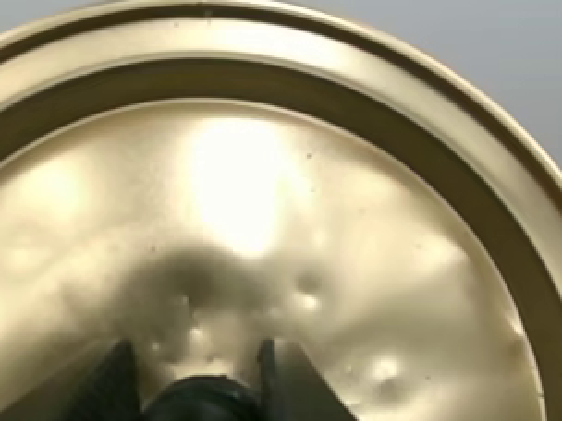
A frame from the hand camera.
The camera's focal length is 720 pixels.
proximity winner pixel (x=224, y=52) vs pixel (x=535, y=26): pixel (x=224, y=52)
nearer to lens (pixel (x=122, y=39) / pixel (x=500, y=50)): pixel (x=122, y=39)
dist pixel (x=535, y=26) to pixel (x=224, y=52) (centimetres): 39
